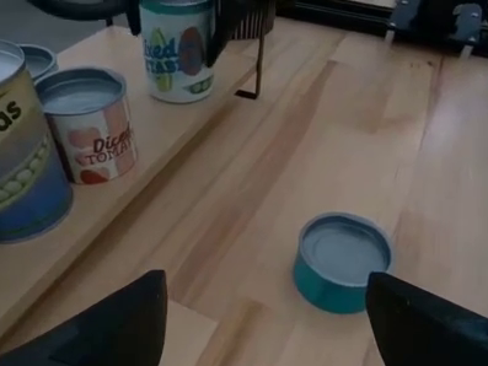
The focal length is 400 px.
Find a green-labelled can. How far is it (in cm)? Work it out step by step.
Location: (176, 46)
Endpoints: (144, 51), (208, 51)
Size in pixels = 208 - 144 = 64 px
True size: about 5.5 cm
Depth = focal length * true size / size in pixels = 400 * 5.5 / 64 = 34.4 cm
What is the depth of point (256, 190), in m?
0.361
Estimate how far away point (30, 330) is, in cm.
26.0
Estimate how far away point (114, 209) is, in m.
0.289
